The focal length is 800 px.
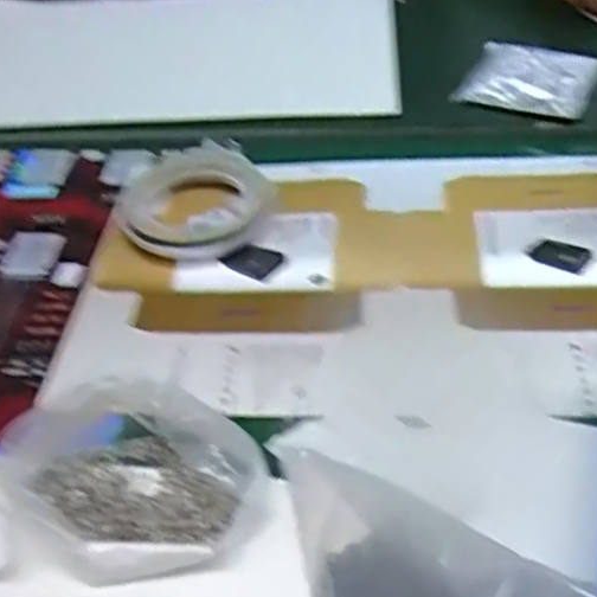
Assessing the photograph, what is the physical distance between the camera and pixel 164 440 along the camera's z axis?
20.26 inches

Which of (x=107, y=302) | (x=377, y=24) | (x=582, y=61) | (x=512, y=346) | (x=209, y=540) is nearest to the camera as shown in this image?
(x=209, y=540)

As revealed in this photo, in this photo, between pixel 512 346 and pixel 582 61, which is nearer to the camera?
pixel 512 346

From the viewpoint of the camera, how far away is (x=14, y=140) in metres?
0.77

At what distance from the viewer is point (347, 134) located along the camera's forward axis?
754mm

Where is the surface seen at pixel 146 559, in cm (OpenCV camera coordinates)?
(-8.5, 14.6, 43.7)

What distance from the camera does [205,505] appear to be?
473mm

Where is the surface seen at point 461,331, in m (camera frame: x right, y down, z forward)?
(0.117, 0.024, 0.573)

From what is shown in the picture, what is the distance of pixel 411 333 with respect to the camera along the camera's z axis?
0.58 metres

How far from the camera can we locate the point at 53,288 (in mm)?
652

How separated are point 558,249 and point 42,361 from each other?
0.41 m

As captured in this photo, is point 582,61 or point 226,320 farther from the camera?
point 582,61

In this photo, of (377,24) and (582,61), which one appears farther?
(377,24)

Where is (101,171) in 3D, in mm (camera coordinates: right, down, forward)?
(-181, -115, 754)

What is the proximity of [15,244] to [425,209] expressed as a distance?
1.145 feet

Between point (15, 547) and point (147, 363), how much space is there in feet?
0.56

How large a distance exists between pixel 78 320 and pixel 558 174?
422mm

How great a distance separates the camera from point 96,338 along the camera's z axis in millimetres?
599

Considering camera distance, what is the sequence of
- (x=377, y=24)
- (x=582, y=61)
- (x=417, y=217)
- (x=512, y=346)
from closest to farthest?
(x=512, y=346)
(x=417, y=217)
(x=582, y=61)
(x=377, y=24)

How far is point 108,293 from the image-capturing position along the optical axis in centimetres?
63.6

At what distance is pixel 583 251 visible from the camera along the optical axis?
63.1 cm

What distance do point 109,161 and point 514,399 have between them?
1.442 ft

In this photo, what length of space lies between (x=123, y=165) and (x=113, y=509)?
37.8cm
